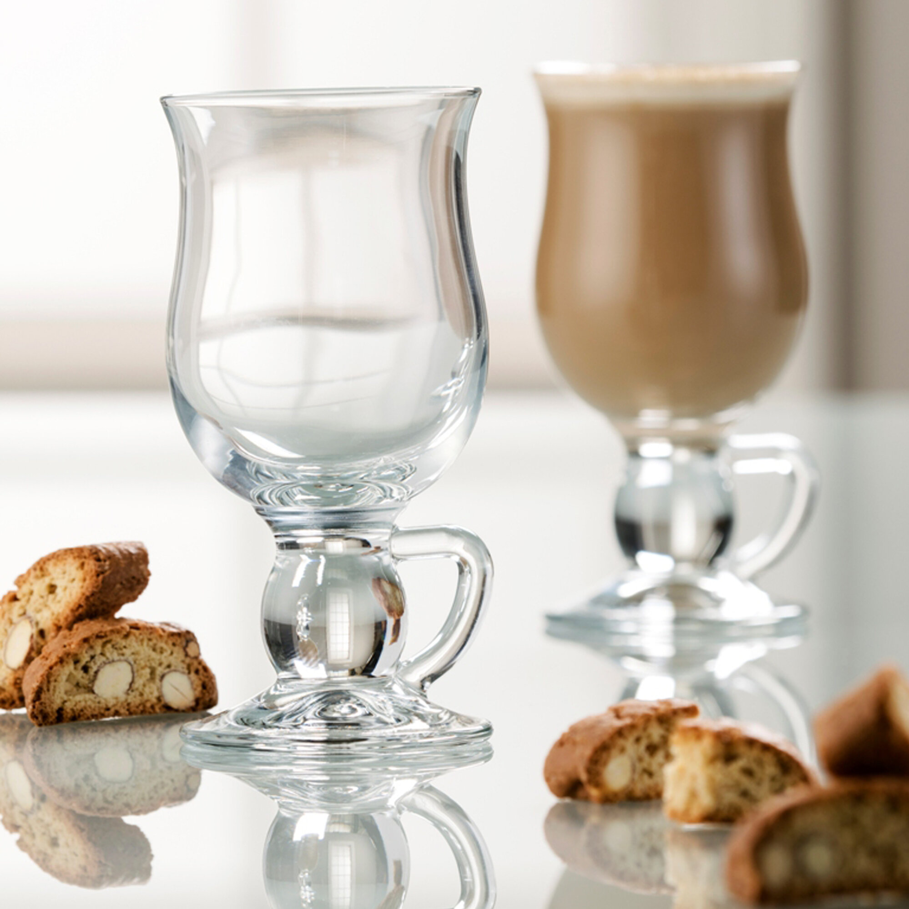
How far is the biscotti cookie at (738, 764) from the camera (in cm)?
79.7
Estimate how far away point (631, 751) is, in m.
0.829
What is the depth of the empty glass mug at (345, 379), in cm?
85.2
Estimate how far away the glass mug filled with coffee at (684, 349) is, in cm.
106.4
